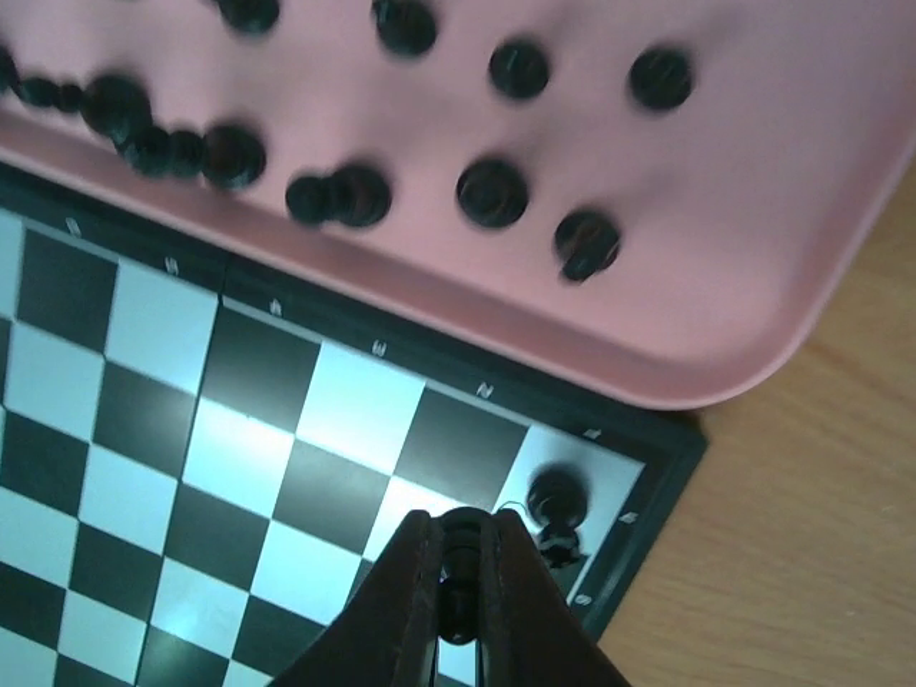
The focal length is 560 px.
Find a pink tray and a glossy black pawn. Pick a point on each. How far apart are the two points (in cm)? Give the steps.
Pink tray: pixel (746, 196), depth ~ 14.5 cm
Glossy black pawn: pixel (491, 192), depth ~ 12.6 cm
Offset across the image ~ 6.8 cm
Depth offset = 14.5 - 12.6 = 1.9 cm
Straight-line distance = sqrt(offset across the image**2 + depth offset**2) = sqrt(6.8**2 + 1.9**2) = 7.1 cm
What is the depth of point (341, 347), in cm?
15.9
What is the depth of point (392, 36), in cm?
13.7
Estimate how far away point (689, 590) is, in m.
0.182
